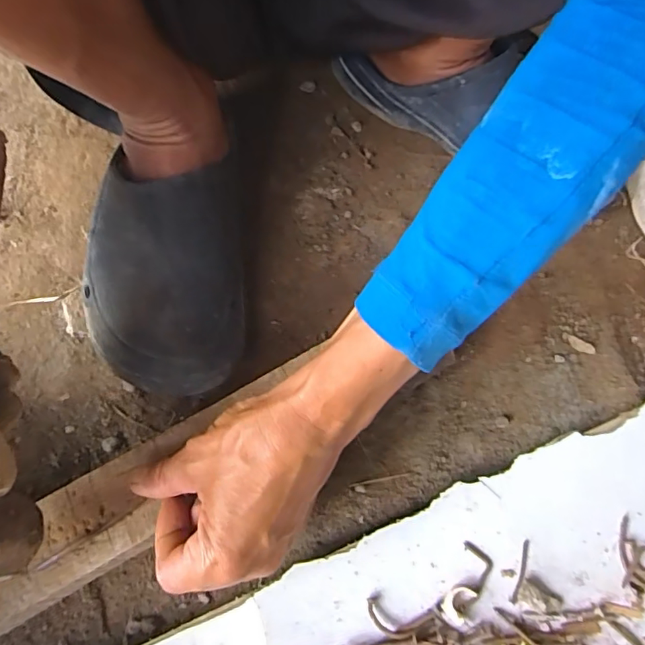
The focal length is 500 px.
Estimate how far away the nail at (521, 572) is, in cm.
31.0
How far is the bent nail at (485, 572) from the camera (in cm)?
31.2
